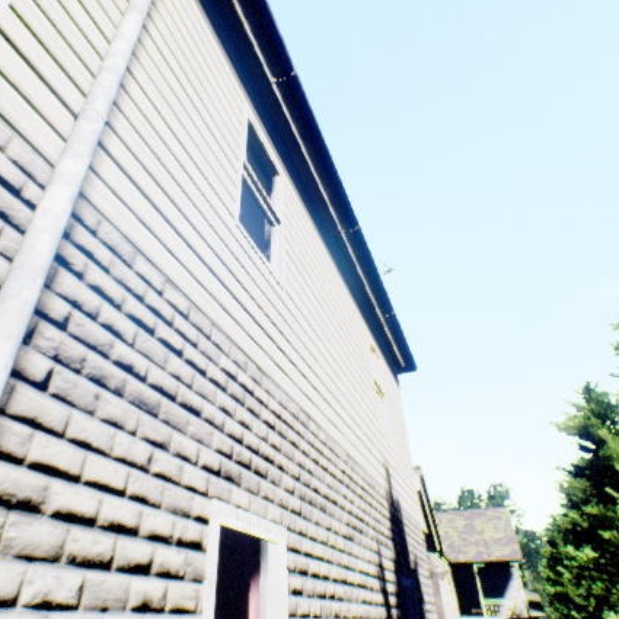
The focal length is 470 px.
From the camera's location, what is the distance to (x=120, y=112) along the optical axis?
90.1 inches

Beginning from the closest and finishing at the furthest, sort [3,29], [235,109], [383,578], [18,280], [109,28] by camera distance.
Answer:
[18,280], [3,29], [109,28], [235,109], [383,578]

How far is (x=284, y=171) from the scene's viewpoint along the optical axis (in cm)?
529

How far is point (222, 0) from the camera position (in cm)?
409

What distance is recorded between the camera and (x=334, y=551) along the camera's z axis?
426 cm

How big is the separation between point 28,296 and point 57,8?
1.48 m

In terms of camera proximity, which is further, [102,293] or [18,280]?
[102,293]

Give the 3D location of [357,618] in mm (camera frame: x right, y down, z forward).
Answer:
(397, 2670, 4515)

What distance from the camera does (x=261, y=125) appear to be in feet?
15.6

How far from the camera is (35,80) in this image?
5.73ft

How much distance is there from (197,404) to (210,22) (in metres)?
3.37

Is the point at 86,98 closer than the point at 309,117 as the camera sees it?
Yes

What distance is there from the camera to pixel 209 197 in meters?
3.15

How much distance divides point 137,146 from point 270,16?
2.83 meters

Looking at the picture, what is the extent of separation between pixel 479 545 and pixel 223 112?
149 ft

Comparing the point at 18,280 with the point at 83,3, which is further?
the point at 83,3

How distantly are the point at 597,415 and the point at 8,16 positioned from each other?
2525cm

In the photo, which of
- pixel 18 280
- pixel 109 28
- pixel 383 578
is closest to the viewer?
pixel 18 280

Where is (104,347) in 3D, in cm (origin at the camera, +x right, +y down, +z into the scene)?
(-85, 15, 191)

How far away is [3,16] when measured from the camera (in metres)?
1.63

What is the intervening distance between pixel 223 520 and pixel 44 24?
101 inches

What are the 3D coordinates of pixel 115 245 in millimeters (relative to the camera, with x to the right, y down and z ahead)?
(-901, -303, 2083)

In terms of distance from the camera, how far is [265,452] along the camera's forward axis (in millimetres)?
3283
